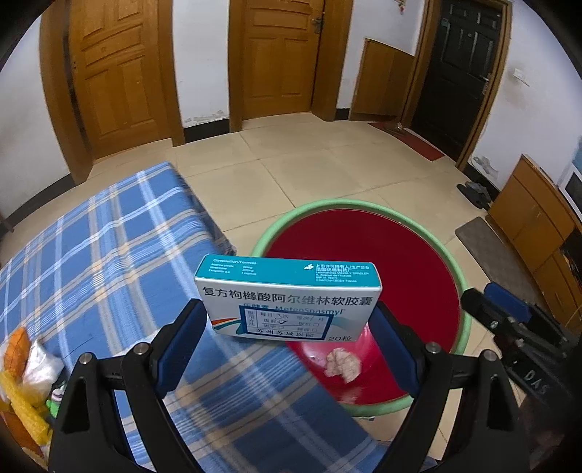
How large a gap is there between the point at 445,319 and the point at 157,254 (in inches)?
12.20

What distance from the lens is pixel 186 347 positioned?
0.268 feet

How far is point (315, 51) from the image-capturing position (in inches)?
57.55

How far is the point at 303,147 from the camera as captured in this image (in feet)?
4.71

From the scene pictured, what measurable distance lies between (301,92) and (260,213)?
4.913 feet

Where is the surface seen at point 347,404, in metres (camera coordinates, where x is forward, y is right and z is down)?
(0.143, 0.049, 0.134)

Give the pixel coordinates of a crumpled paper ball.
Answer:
(343, 366)

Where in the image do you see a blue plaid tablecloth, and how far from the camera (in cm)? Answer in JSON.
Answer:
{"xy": [109, 255], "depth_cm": 17.3}

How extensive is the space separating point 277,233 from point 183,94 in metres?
1.50

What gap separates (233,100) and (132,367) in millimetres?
1716

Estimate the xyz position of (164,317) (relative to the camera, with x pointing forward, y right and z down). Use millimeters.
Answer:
(145, -95, 58)

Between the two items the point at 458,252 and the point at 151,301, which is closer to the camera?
the point at 151,301

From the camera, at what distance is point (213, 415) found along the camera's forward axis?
105 mm

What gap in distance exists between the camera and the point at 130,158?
130.7 cm

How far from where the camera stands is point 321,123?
5.808 ft

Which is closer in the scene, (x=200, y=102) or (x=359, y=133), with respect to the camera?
(x=200, y=102)

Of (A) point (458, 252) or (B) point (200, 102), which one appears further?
(B) point (200, 102)

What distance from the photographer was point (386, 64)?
1.49 meters

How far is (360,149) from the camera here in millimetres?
1523
